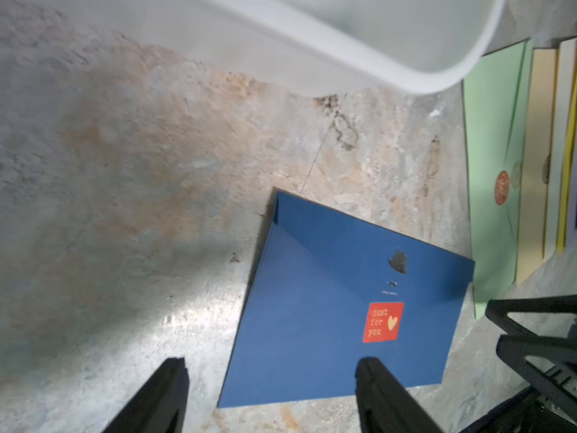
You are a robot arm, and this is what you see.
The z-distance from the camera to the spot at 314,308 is 16 centimeters.
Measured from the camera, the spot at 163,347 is 12 centimeters away.
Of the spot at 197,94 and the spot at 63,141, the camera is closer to the spot at 63,141.
